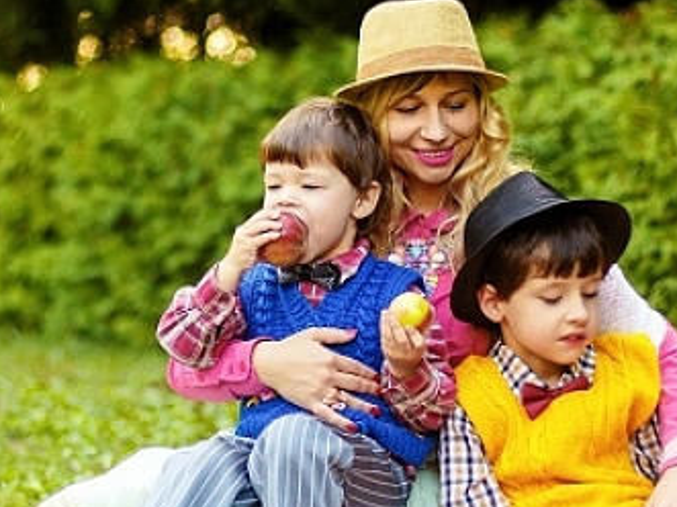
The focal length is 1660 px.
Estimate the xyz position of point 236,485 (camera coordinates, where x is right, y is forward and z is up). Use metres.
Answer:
(-0.26, 4.13, -0.58)

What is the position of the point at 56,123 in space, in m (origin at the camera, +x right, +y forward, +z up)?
(-2.15, 12.58, 0.99)

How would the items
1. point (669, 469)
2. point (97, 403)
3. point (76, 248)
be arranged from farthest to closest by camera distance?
1. point (76, 248)
2. point (97, 403)
3. point (669, 469)

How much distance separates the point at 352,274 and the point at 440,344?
32 cm

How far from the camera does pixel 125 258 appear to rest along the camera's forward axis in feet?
39.1

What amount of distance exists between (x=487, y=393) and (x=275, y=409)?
21.4 inches

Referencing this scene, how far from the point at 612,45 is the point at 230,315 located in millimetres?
4801

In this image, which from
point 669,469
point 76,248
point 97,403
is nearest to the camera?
point 669,469

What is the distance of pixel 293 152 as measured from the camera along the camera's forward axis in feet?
14.0

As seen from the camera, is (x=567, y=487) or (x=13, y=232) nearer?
(x=567, y=487)

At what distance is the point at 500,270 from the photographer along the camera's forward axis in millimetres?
4230

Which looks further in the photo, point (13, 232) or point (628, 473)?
point (13, 232)

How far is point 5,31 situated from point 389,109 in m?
10.2

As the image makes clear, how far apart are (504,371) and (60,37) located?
11.2 meters

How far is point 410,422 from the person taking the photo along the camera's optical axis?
422 cm

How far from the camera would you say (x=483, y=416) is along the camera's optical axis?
4.17 metres

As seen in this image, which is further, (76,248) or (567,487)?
(76,248)

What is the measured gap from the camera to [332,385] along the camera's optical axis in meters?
4.10

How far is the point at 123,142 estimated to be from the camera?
11935 mm

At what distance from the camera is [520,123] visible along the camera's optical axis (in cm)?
915

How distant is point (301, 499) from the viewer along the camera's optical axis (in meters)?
3.97

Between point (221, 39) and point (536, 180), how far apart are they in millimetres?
10197

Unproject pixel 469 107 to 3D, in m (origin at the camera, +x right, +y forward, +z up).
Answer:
(0.36, 4.62, 0.41)
